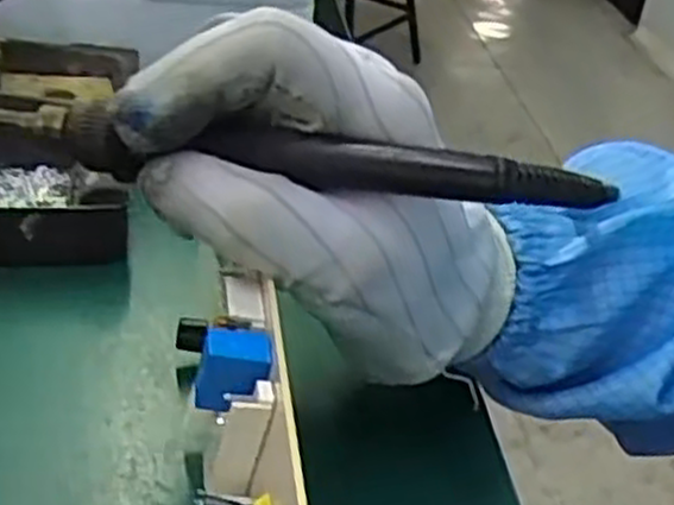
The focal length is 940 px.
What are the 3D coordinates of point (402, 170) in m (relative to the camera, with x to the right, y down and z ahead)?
(0.017, -0.021, 0.245)

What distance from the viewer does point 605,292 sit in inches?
12.49

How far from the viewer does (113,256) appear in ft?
1.247

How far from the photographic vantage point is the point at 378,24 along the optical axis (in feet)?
8.116

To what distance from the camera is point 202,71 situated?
0.232 meters

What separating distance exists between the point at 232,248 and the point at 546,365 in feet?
0.432

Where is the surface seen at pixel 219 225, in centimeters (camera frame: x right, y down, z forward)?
(-3.0, -0.7, 23.8)

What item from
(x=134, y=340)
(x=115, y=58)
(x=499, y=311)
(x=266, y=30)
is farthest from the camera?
(x=115, y=58)

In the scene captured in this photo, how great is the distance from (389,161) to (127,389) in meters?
0.133

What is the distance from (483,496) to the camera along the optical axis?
29.4 cm

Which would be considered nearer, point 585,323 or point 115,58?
point 585,323

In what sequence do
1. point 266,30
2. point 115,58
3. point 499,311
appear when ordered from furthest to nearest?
point 115,58 → point 499,311 → point 266,30

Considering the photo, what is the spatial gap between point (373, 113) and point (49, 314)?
0.170m

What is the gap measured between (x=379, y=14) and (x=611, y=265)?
90.58 inches

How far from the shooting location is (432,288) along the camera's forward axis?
27.0cm

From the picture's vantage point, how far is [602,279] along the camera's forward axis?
319mm

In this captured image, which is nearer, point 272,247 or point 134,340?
point 272,247

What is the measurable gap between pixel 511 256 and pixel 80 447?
151 millimetres

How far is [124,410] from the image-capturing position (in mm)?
312

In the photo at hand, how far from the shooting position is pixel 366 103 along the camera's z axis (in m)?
0.247

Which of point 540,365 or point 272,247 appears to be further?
point 540,365

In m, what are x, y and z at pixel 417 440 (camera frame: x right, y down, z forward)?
(0.027, 0.062, 0.309)
